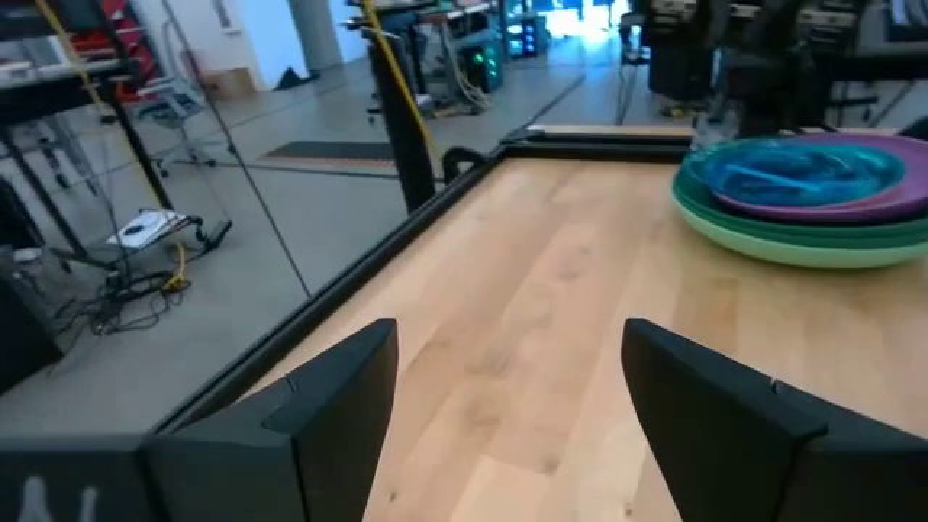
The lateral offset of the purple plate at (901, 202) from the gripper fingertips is 13 inches to the right.
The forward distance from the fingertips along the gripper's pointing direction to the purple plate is 11 inches.
